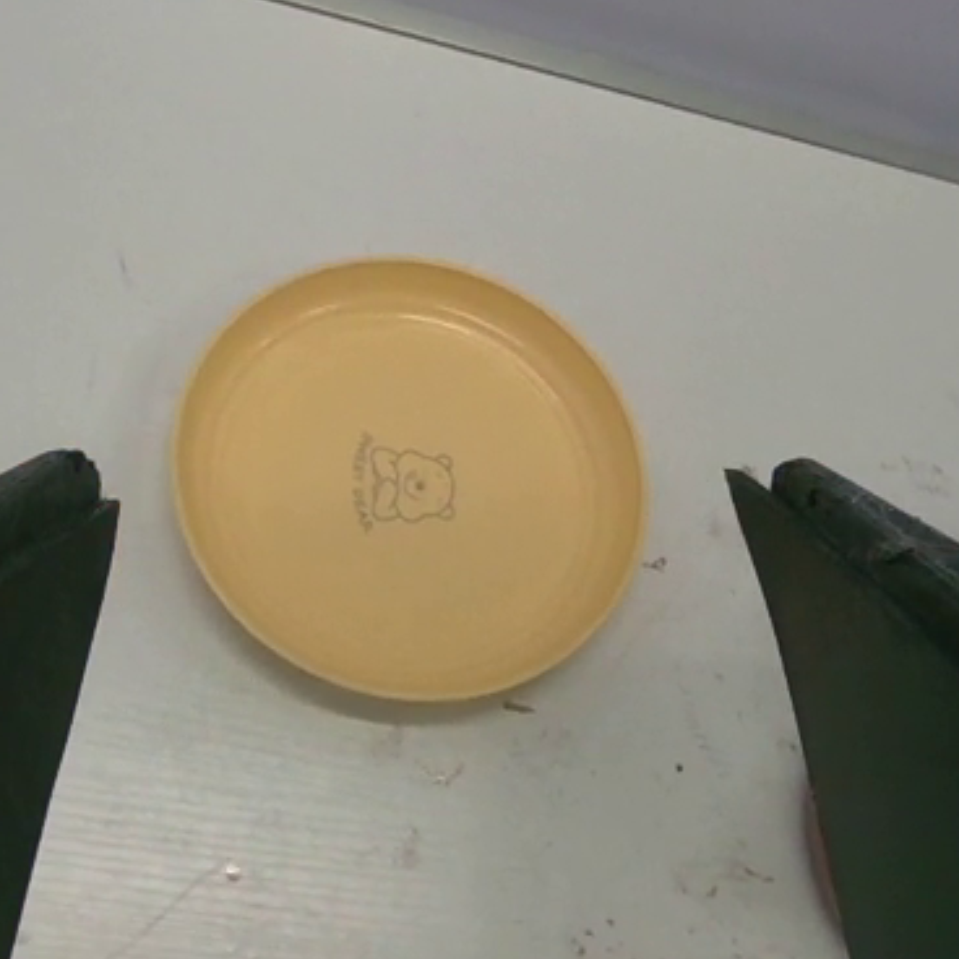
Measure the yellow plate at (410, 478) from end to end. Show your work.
Real size ≈ 19.6 cm
Opposite edges: (175, 480), (642, 480)
Apparent size = 642 - 175 = 467 px
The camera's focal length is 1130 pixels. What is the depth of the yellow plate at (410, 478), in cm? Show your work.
Distance = focal length × real size / apparent size = 1130 × 19.6 / 467 = 47.4 cm
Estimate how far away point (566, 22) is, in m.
0.644
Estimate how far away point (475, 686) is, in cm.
43.5
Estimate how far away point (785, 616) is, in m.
0.139
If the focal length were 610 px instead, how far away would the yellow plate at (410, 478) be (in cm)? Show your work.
Distance = focal length × real size / apparent size = 610 × 19.6 / 467 = 25.6 cm
